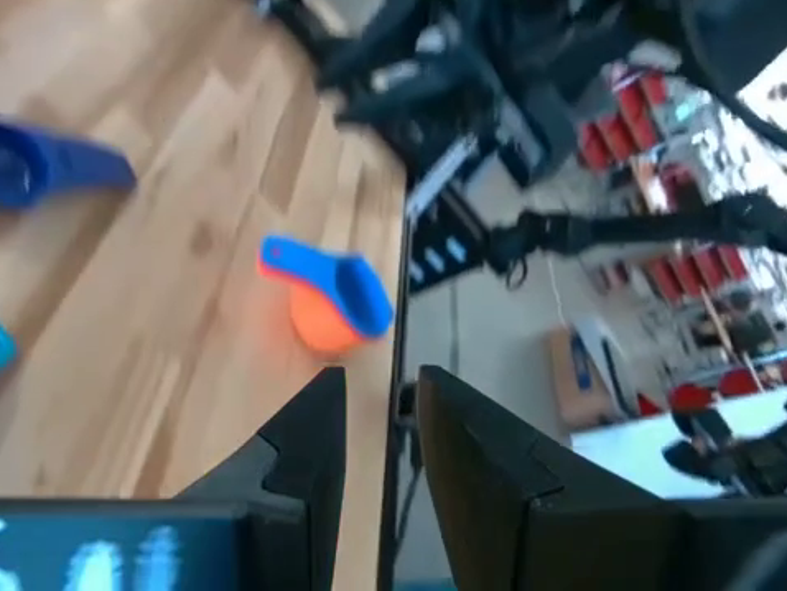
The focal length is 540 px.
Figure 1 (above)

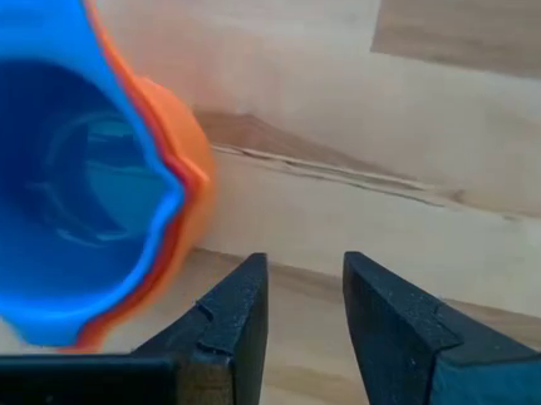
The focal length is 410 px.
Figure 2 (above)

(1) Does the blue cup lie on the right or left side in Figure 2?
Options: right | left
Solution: left
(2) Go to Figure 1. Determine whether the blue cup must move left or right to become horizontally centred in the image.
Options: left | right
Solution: right
